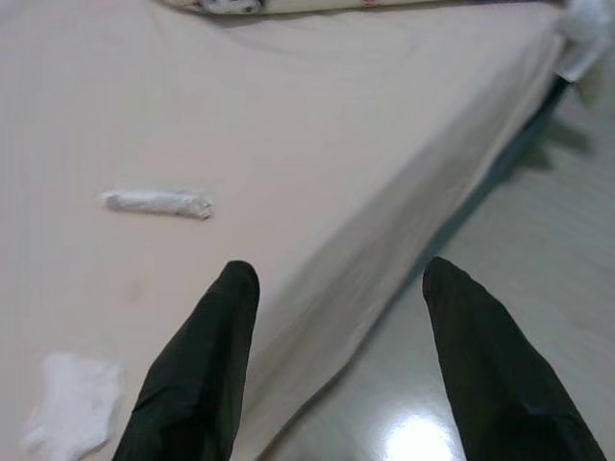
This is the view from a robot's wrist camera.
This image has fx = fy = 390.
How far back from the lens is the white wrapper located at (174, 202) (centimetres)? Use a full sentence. The white wrapper located at (174, 202) is at a depth of 45.5 cm.
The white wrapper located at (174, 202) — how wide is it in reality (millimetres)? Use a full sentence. The breadth of the white wrapper located at (174, 202) is about 30 mm.
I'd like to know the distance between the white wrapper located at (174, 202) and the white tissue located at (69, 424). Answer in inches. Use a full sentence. The straight-line distance between the white wrapper located at (174, 202) and the white tissue located at (69, 424) is 9.5 in.
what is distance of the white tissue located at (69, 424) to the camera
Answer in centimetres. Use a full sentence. In this image, the depth of the white tissue located at (69, 424) is roughly 34.9 cm.
